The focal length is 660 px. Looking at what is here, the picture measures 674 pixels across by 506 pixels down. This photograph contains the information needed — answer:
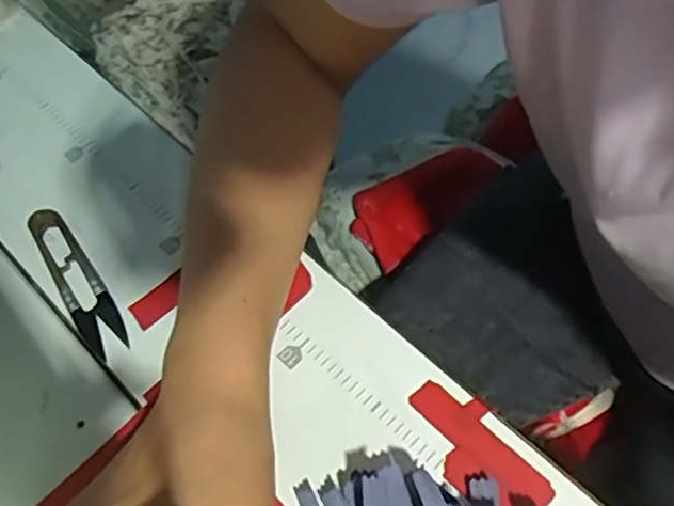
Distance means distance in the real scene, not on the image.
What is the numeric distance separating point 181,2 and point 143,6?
0.054 metres

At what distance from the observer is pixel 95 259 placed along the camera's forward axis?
0.369m

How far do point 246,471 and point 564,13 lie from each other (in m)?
0.223

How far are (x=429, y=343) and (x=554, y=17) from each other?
11.41 inches

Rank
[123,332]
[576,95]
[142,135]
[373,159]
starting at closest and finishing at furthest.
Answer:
[576,95] < [123,332] < [142,135] < [373,159]

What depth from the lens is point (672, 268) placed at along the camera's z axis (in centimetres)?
29.6

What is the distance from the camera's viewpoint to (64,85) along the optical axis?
444mm

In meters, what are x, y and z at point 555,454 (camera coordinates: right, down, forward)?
(0.197, 0.182, 0.604)

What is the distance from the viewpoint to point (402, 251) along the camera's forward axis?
2.093 feet

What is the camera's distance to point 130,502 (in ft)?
0.768

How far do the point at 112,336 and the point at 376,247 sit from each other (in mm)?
335

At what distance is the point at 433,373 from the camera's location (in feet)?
1.079

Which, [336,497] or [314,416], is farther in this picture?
[314,416]

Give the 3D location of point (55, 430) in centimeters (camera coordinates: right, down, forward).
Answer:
(-13.9, 8.8, 32.0)

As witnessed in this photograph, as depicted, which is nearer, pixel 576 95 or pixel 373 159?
pixel 576 95

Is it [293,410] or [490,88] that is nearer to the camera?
[293,410]

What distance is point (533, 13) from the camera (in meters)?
0.295

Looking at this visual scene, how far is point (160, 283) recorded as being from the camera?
362 mm

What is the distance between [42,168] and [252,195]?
0.162 metres

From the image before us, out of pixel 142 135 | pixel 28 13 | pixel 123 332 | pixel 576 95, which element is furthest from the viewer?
pixel 28 13

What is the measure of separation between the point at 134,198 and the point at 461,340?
266mm

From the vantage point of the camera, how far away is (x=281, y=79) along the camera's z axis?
14.61 inches

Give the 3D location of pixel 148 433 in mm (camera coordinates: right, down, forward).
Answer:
(-76, 73, 263)
